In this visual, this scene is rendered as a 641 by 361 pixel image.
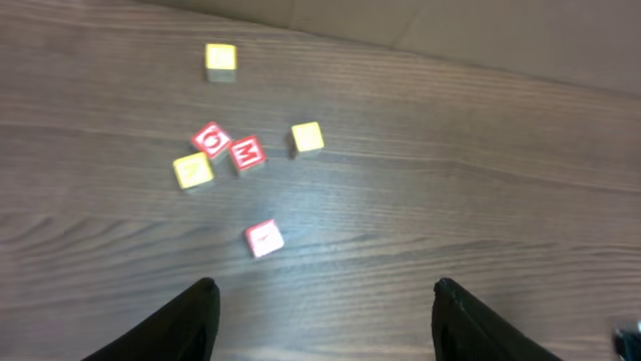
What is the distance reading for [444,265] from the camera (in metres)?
0.392

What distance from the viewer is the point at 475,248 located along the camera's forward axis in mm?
407

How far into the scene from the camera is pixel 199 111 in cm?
36.3

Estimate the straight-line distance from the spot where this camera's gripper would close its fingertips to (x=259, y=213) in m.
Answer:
0.267

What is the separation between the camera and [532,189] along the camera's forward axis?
0.447 m

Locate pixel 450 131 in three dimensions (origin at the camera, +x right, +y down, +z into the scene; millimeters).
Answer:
(172, -67, 436)

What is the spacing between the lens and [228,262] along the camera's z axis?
1.100 ft

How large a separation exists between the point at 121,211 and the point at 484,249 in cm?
41.8

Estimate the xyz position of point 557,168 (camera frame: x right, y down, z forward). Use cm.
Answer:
(34.0, -1.8, 46.5)

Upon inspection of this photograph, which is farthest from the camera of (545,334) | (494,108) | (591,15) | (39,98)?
(494,108)

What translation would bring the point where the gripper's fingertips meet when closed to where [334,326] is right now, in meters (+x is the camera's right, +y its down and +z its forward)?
(0.014, 0.121, 0.251)

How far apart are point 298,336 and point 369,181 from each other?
7.43 inches

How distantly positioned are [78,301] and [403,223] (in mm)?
341

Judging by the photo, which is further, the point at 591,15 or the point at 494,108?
the point at 494,108

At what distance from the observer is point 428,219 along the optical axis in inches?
15.74

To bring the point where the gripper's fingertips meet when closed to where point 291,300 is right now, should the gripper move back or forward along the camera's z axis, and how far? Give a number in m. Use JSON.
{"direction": "forward", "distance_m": 0.247}

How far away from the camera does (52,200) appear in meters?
0.310

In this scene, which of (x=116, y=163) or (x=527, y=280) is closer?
(x=116, y=163)

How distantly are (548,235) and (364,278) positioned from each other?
0.892 feet

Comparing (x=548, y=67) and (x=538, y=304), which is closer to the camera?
(x=538, y=304)

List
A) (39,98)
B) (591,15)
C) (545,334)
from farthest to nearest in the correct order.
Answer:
(545,334) > (591,15) > (39,98)

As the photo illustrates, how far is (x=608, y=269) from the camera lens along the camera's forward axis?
448 millimetres

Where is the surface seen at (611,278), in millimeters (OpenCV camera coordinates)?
(401, 134, 446)

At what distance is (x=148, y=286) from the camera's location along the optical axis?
313mm

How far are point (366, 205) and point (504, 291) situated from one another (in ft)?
0.682

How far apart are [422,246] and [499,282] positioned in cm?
11.3

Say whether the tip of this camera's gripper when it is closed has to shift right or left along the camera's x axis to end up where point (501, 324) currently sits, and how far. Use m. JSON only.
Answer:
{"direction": "right", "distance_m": 0.038}
